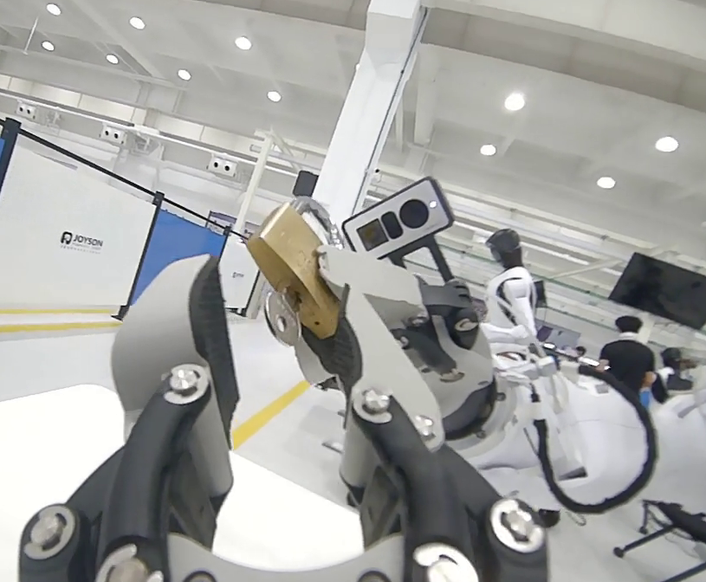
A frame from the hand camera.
(1) Can you tell how far the point at column 299, row 498 is from the camera? (in m)
Solution: 0.59 m
(2) I'd like the distance from the camera to the point at column 123, row 312. (in m)
Solution: 3.43 m
(3) What's nearer the camera in this picture, the point at column 135, row 263 or the point at column 275, row 407?
Solution: the point at column 275, row 407
(4) Assess if the point at column 93, row 264 is at a larger distance from the camera than the point at column 8, row 193. Write 1 for yes and 0 for no.
Solution: 1
(5) Can you tell how far the point at column 9, row 177 is from the camera? (in m)
Solution: 2.03 m
